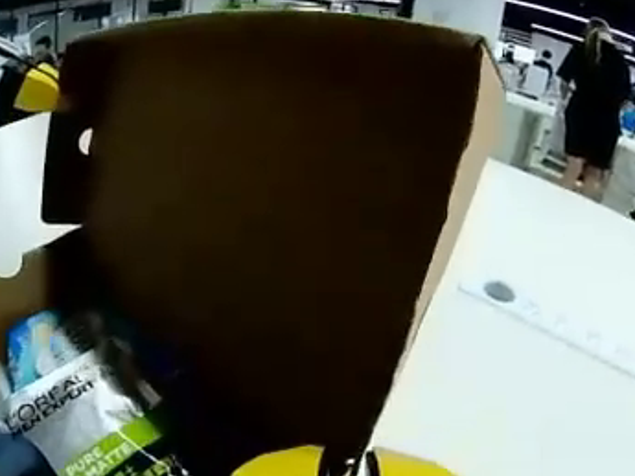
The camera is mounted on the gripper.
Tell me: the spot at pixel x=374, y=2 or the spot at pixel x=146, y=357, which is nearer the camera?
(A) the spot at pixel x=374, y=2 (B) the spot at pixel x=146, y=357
(B)
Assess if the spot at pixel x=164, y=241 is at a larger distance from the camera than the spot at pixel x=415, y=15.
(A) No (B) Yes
(A)
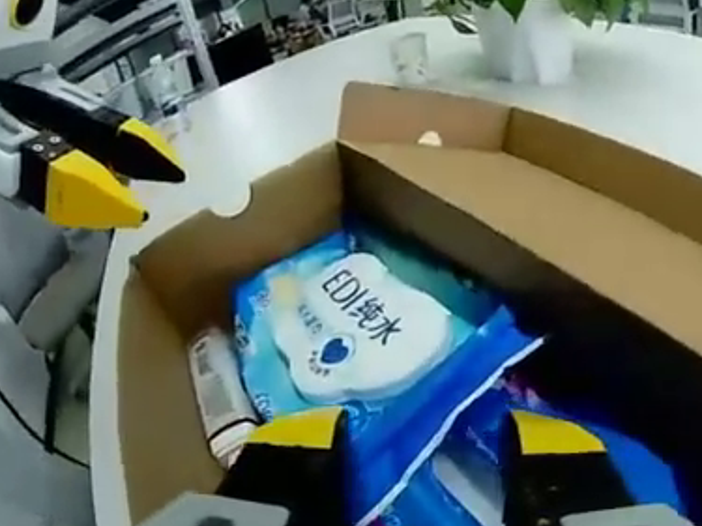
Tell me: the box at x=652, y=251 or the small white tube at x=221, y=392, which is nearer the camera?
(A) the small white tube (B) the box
(B)
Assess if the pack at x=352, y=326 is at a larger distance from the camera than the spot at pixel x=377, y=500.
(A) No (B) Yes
(B)
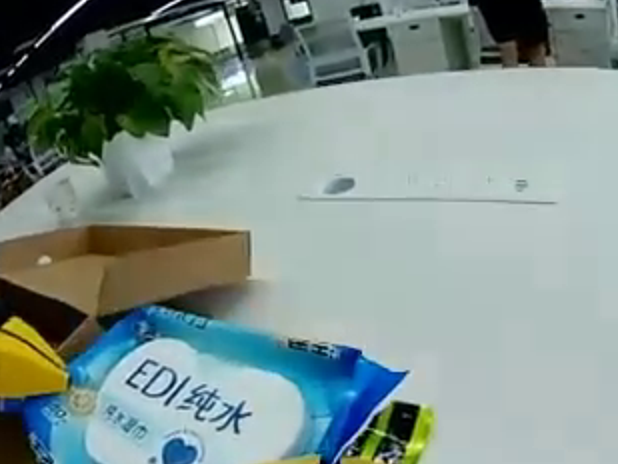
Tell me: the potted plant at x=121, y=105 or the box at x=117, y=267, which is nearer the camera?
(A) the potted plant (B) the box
(B)
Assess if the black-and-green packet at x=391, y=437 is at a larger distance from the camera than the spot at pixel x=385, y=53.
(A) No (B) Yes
(A)
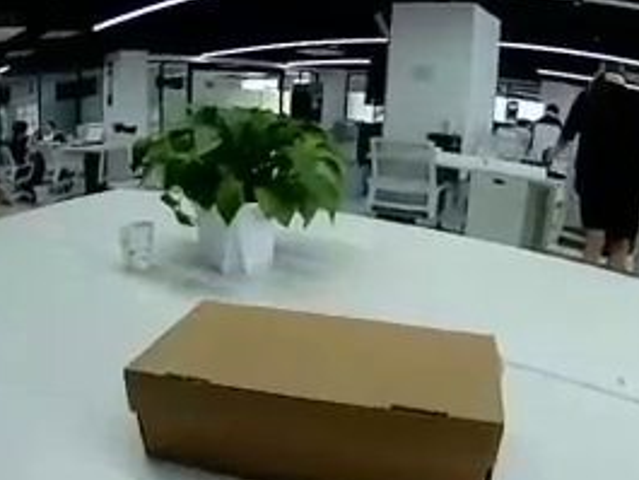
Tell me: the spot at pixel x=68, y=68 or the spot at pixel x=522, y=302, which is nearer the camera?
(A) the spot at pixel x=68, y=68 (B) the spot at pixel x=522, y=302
(B)
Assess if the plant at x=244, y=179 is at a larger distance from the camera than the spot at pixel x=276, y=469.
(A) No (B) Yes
(B)
